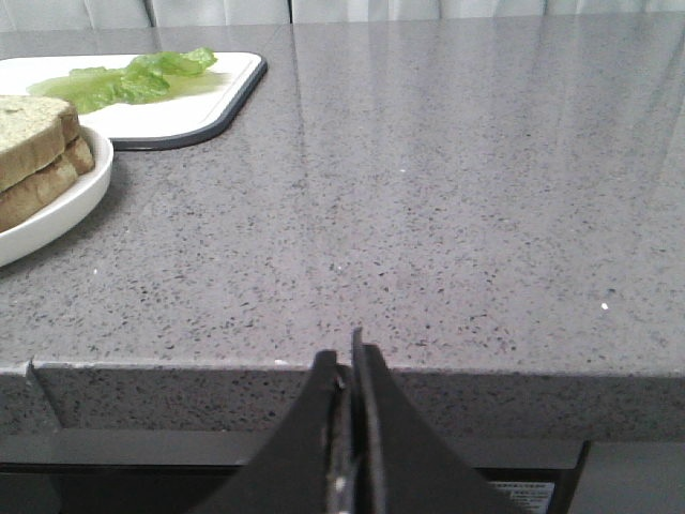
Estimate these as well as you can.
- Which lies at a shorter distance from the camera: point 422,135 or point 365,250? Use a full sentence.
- Between point 422,135 and point 365,250, the one closer to the camera is point 365,250.
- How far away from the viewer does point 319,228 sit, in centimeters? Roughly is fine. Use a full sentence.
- Point 319,228 appears at a camera distance of 27 centimeters.
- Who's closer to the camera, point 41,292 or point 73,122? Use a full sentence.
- Looking at point 41,292 and point 73,122, the camera sits closer to point 41,292.
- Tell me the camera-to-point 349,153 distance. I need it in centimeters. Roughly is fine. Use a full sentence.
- Point 349,153 is at a depth of 35 centimeters.
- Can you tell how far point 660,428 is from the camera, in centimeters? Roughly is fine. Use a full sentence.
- From the viewpoint of this photo, point 660,428 is 20 centimeters away.
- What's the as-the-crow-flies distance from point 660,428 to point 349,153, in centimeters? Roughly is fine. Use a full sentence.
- The straight-line distance between point 660,428 and point 349,153 is 23 centimeters.
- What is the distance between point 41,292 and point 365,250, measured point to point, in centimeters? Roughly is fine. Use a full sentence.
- The distance from point 41,292 to point 365,250 is 15 centimeters.
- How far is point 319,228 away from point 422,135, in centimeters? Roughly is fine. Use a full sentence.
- Point 422,135 lies at a distance from point 319,228 of about 14 centimeters.
